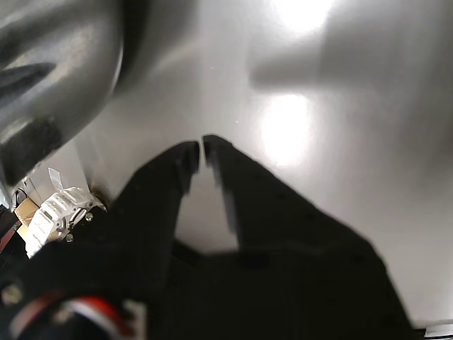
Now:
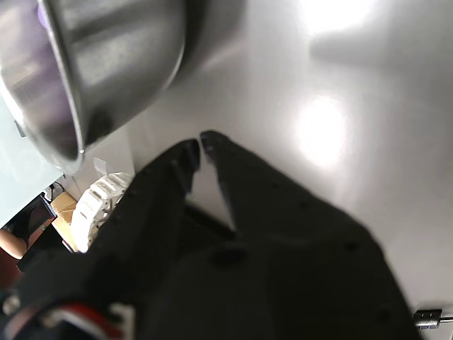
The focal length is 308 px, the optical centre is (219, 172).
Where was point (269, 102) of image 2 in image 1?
[228, 118]
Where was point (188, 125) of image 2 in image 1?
[136, 141]
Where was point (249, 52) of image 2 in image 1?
[202, 56]
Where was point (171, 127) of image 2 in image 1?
[119, 142]
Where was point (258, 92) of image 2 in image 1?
[214, 105]
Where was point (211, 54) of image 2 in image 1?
[157, 60]
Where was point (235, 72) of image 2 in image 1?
[185, 81]
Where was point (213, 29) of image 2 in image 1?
[158, 28]
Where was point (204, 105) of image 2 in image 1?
[152, 119]
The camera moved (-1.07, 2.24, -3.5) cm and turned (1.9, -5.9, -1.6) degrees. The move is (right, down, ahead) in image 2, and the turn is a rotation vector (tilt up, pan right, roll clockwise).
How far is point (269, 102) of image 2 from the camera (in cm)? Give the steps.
In image 1: (228, 118)
Lens distortion: small
With the camera's turn undone = (228, 118) rotated by (-1.9, 5.9, 1.6) degrees = (261, 129)
Parallax in y = 129 - 102 = 27 px
Pixels from centre = 129 - 172 = -43 px
Depth = (focal length × move down - pixels from centre × move ahead) / parallax = (308 × 2.24 - (-43) × (-3.5)) / 27 = (689.92 - 150.5) / 27 = 539.42 / 27 = 20.0 cm
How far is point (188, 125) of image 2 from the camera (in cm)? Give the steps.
In image 1: (136, 141)
Lens distortion: small
With the camera's turn undone = (136, 141) rotated by (-1.9, 5.9, 1.6) degrees = (170, 150)
Parallax in y = 150 - 125 = 25 px
Pixels from centre = 150 - 172 = -22 px
Depth = (focal length × move down - pixels from centre × move ahead) / parallax = (308 × 2.24 - (-22) × (-3.5)) / 25 = (689.92 - 77) / 25 = 612.92 / 25 = 24.5 cm
